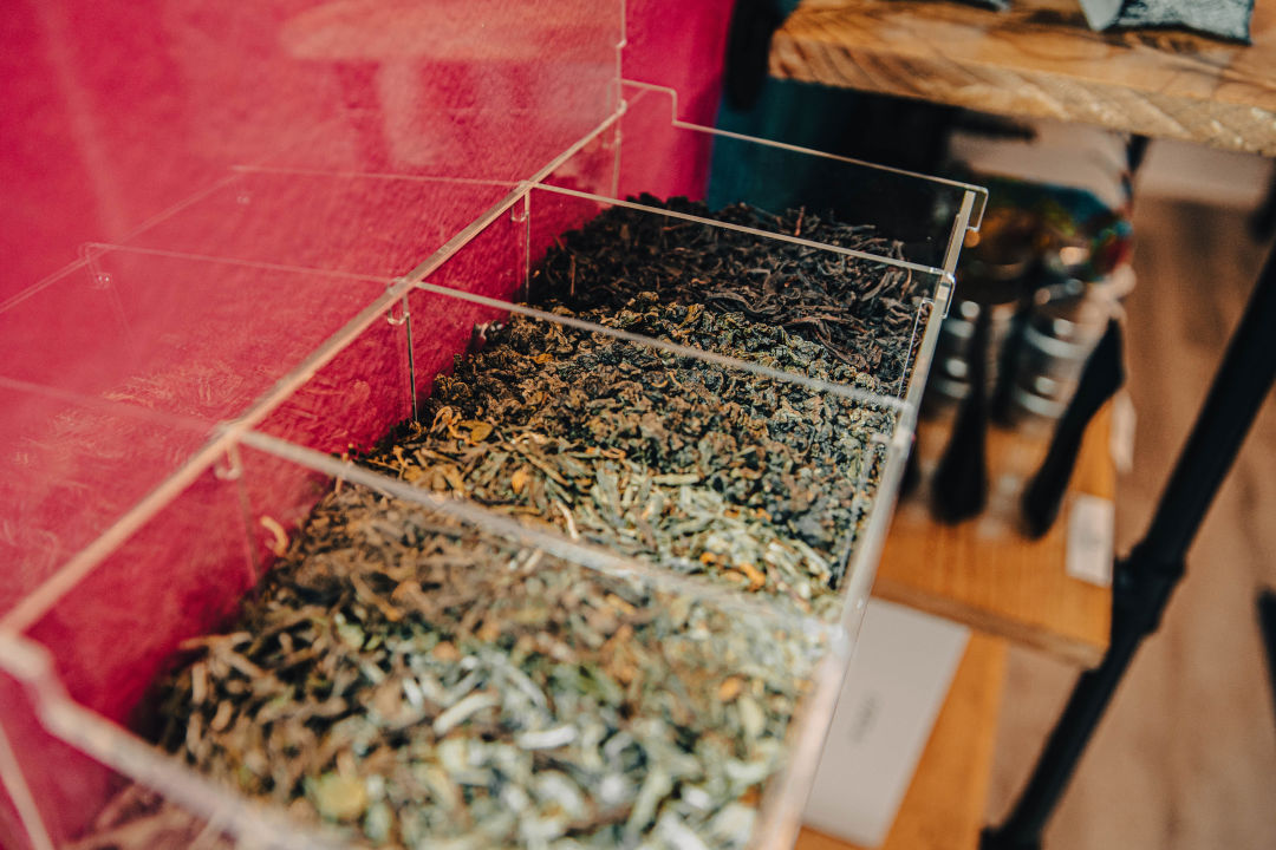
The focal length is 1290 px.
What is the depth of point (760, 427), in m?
0.548
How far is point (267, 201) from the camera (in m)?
0.510
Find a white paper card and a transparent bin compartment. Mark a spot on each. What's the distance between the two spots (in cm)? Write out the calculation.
White paper card: pixel (1091, 540), depth: about 83.2 cm
Transparent bin compartment: pixel (769, 180), depth: about 70.8 cm
Gap across the image: about 30.3 cm
Depth gap = 83.2 - 70.8 = 12.4 cm
Total distance = sqrt(gap across the image^2 + depth gap^2) = sqrt(30.3^2 + 12.4^2) = 32.7 cm
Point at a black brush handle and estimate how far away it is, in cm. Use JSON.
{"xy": [967, 439], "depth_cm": 82.8}
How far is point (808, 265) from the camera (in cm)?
63.6
